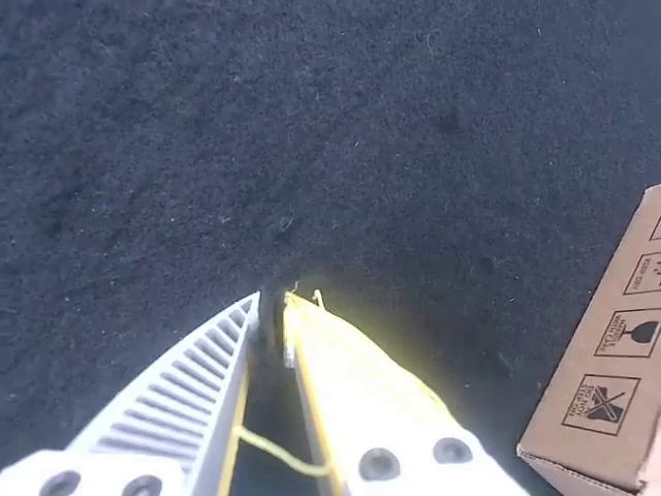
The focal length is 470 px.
camera depth of pixel column 132, row 293	0.153 meters.
pixel column 40, row 412/pixel column 447, row 476 farther from lens	Pixel column 40, row 412.
pixel column 127, row 429 distance from pixel column 33, row 158	0.107 meters.
pixel column 520, row 193 camera depth	0.208 meters.
